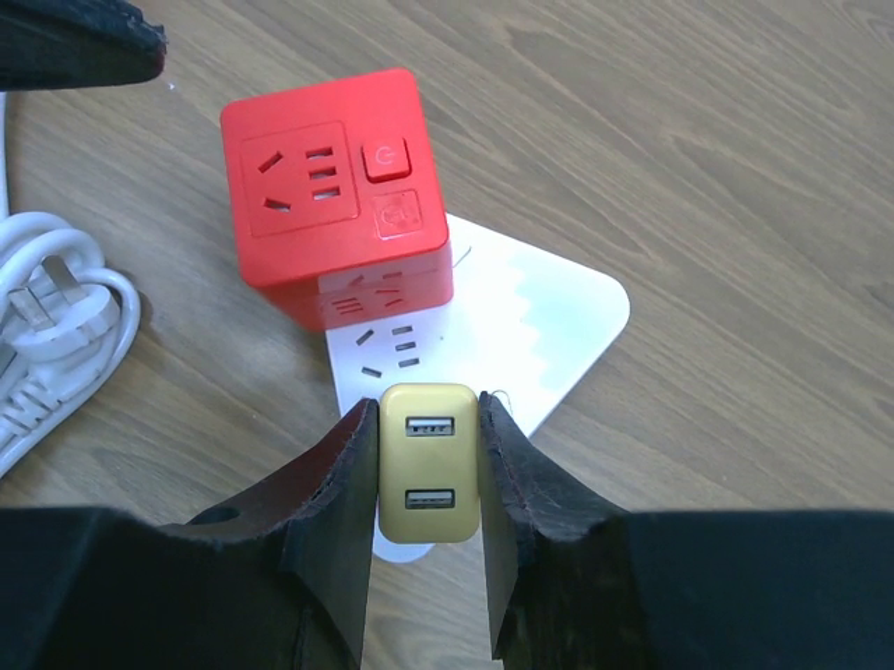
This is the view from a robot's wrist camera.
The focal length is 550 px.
### Does a push to the right in the image carry the white triangular power strip toward or away from the red cube adapter?
away from

### Is pulling the white triangular power strip to the right in the photo a way to move it away from the red cube adapter?
yes

### If fog creeps into the image from the bottom edge, which of the red cube adapter or the yellow plug is swallowed first?
the yellow plug

### With y measured upward from the image's bottom edge, is the y of the yellow plug less than the y of the white triangular power strip?
yes

